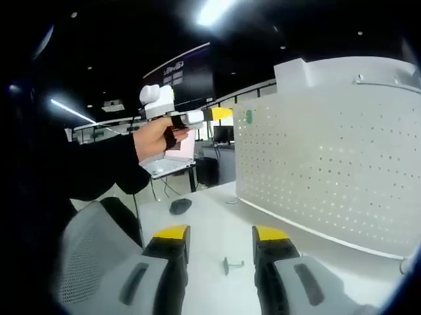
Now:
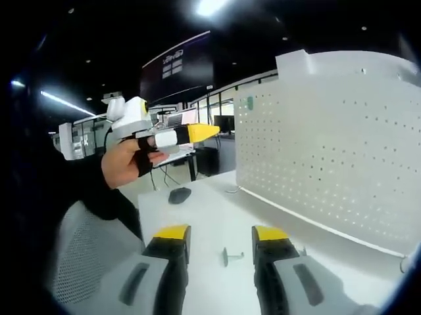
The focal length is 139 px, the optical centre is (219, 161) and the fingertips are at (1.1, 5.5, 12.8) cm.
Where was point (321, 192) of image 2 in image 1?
[319, 202]
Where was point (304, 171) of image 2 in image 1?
[302, 182]
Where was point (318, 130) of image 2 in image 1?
[315, 142]
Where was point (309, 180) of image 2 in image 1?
[307, 190]
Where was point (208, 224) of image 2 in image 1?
[208, 234]
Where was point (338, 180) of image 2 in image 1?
[335, 190]
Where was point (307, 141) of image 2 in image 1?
[305, 153]
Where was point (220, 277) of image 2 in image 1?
[221, 285]
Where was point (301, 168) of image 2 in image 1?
[299, 179]
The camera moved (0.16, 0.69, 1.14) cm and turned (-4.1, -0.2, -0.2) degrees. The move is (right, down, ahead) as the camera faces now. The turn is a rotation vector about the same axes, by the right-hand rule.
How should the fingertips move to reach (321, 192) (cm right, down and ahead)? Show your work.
Same point in image 1: (319, 202)
Lens distortion: too large to triangulate
Depth ≈ 25.9 cm
Right of the camera ≈ 24.4 cm
Down from the camera ≈ 7.5 cm
Offset = (right, down, depth) − fingertips = (24.4, 7.5, 25.9) − (1.1, 5.5, 12.8) = (23.3, 2.0, 13.1) cm
If I closed now, would that point be between the fingertips? no
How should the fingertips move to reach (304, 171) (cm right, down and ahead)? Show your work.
Same point in image 1: (302, 182)
Lens distortion: too large to triangulate
Depth ≈ 29.5 cm
Right of the camera ≈ 21.0 cm
Down from the camera ≈ 2.6 cm
Offset = (right, down, depth) − fingertips = (21.0, 2.6, 29.5) − (1.1, 5.5, 12.8) = (19.9, -2.9, 16.7) cm
If I closed now, would that point be between the fingertips? no
